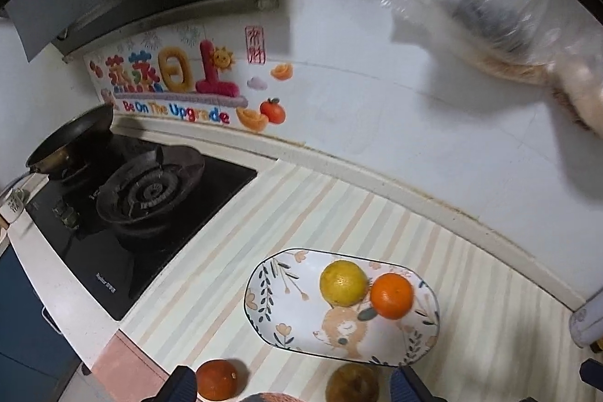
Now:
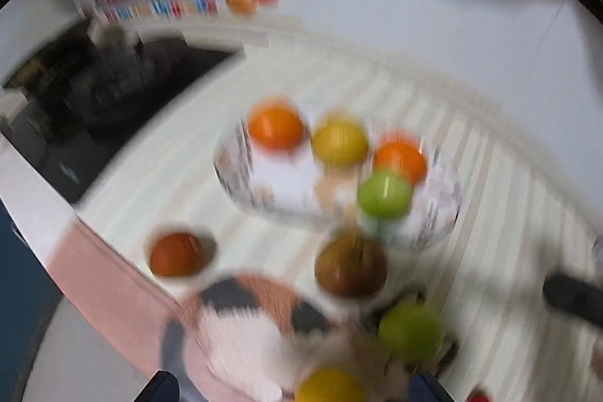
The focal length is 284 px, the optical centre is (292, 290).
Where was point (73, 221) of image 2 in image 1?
[116, 334]
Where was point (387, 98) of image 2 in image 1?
[382, 225]
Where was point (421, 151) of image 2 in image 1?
[408, 287]
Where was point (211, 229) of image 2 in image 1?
[244, 361]
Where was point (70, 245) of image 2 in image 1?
[115, 354]
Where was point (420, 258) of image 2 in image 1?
hidden
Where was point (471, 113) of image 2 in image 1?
[453, 227]
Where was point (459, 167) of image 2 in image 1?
[441, 285]
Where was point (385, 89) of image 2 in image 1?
[379, 215]
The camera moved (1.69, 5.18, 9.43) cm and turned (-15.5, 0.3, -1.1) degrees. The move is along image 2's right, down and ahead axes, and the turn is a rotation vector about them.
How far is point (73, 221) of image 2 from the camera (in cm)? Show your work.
Match in image 1: (116, 334)
Lens distortion: too large to triangulate
Depth by eye: about 30.0 cm
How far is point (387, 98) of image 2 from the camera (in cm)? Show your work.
Match in image 1: (382, 225)
Lens distortion: too large to triangulate
Depth by eye: about 34.1 cm
